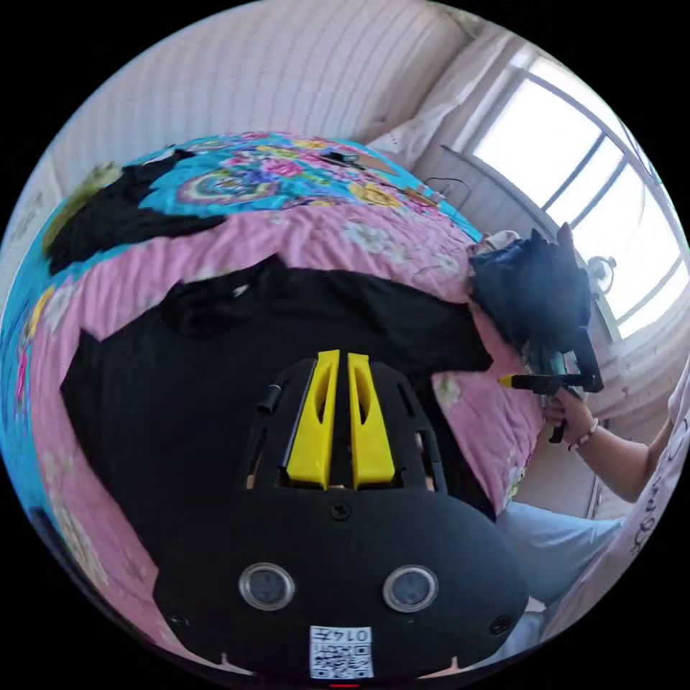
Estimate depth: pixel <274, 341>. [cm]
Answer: 28.1 centimetres
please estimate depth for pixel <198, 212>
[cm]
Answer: 34.4 centimetres
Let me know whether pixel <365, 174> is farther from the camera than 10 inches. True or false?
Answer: true
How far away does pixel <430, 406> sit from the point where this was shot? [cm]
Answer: 30.9 centimetres
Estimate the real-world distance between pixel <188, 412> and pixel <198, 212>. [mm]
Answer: 474 millimetres
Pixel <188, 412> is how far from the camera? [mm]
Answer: 199 millimetres
